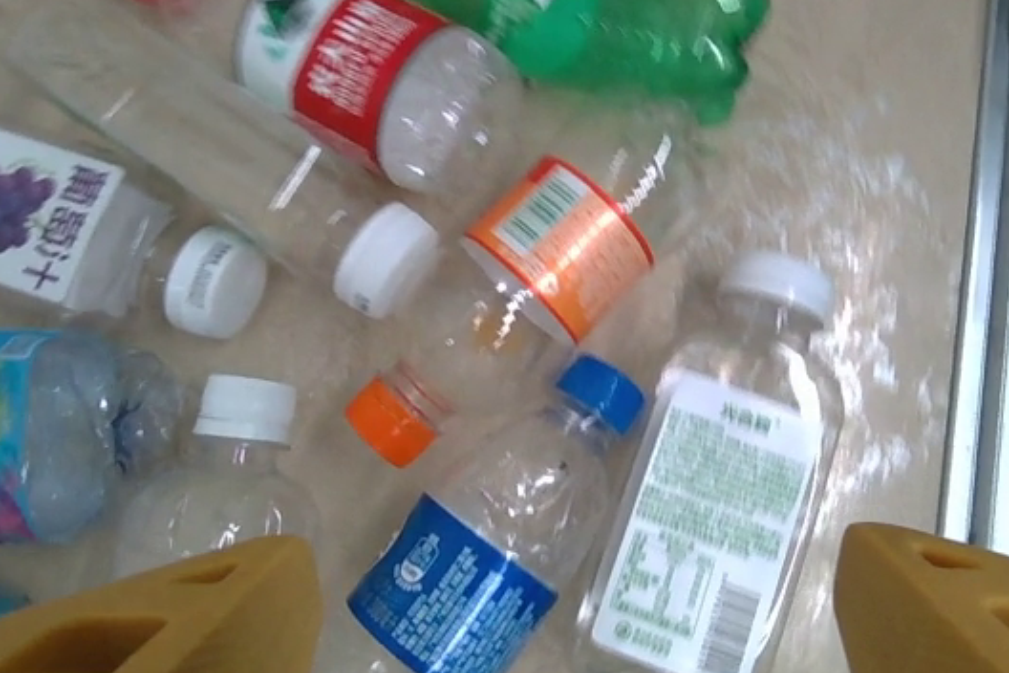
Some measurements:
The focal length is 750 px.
Working right-to-left across the frame, which of the blue-capped bottle at (429, 631) and the white label at (696, 574) gets handled last, the white label at (696, 574) or the blue-capped bottle at (429, 631)?
the blue-capped bottle
Cropping away the half of the image without the white label at (696, 574), which half would be kept, left or right?
right
If the green bottle at (591, 10) stays put and the blue-capped bottle at (429, 631) is nudged sideways toward it, is the blue-capped bottle at (429, 631) nudged left or right?
right
